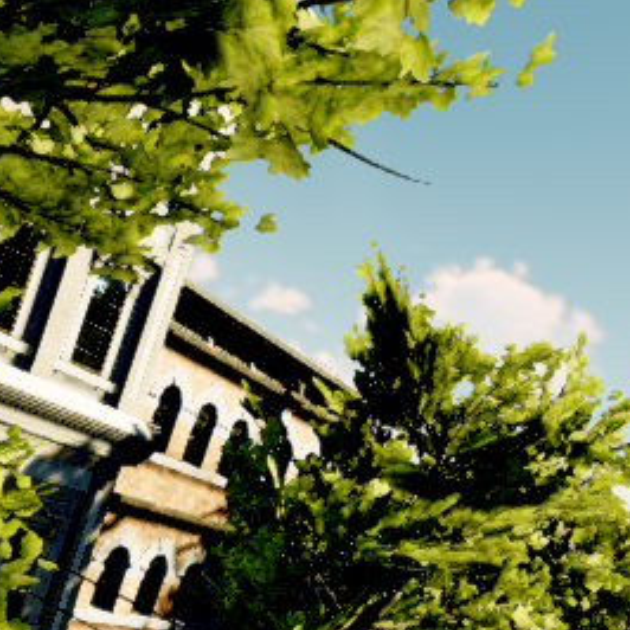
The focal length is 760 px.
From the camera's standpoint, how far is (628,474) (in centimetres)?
952

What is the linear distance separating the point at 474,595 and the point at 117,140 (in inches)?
308

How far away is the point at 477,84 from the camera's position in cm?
404

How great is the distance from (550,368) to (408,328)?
1.88 metres

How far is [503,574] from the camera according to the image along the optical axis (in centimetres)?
996

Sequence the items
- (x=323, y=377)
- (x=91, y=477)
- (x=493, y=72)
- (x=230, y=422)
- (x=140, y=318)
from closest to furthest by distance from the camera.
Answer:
(x=493, y=72), (x=91, y=477), (x=140, y=318), (x=230, y=422), (x=323, y=377)

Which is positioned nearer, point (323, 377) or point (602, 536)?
point (323, 377)

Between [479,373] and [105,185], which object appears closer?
[105,185]

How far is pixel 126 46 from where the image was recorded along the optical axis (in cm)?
335

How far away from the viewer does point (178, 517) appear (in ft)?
41.0

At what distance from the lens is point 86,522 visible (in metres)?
10.5

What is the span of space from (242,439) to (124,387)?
3692 mm

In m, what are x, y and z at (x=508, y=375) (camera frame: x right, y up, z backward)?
(2.61, -0.93, -11.00)

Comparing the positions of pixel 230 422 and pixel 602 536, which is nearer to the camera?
pixel 230 422

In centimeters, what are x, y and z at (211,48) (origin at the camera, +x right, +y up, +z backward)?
(-39, 90, -293)

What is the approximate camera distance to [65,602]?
10273mm

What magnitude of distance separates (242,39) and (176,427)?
33.7ft

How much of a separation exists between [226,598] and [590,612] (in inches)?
468

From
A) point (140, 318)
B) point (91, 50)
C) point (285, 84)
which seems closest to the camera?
point (285, 84)

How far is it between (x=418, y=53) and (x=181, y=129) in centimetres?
147

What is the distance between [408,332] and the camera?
10.3 metres

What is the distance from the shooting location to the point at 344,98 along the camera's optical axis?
3.93 metres

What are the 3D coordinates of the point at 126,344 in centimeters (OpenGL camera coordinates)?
(-282, -47, -1123)
